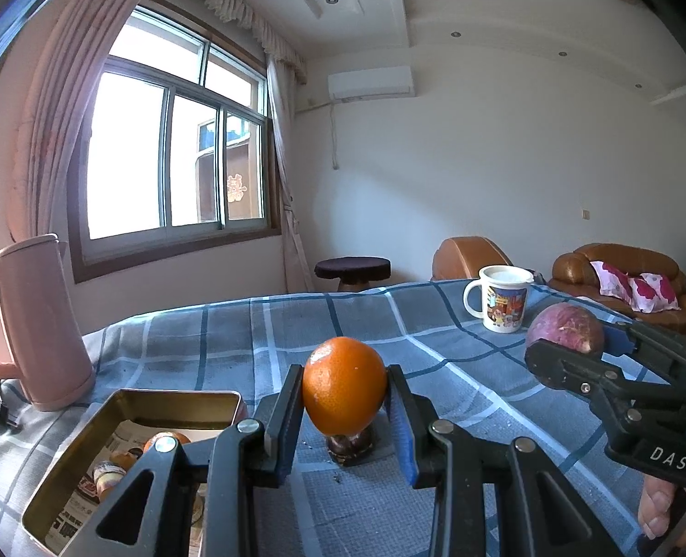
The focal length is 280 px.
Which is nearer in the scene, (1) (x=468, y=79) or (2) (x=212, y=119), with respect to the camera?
(2) (x=212, y=119)

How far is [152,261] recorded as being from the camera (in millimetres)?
1145

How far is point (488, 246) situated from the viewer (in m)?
1.396

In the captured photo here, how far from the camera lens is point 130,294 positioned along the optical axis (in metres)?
1.005

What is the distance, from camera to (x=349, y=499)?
15.3 centimetres

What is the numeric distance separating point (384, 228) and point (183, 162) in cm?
179.1

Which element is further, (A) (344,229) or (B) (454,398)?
(A) (344,229)

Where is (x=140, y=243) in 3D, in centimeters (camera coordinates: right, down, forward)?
(-99.0, -19.1, 111.4)

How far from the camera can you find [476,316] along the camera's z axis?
1.510ft

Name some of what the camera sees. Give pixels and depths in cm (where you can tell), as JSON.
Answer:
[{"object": "blue checked tablecloth", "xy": [385, 502], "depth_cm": 14.8}, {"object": "cartoon mug", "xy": [502, 300], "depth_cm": 40.0}, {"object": "small dark fruit", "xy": [351, 444], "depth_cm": 18.8}, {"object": "open gold tin box", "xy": [124, 456]}, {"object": "pink kettle", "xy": [32, 323]}]

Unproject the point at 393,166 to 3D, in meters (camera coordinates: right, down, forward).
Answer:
(0.456, -1.033, 2.415)

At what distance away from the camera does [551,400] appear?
0.227m

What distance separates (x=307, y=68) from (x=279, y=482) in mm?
3254

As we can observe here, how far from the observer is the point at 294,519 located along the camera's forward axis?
134mm

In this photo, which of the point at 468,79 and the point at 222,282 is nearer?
the point at 222,282

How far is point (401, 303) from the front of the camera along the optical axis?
47.6cm

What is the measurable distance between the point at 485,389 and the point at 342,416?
0.772 ft

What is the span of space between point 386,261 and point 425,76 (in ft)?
6.152
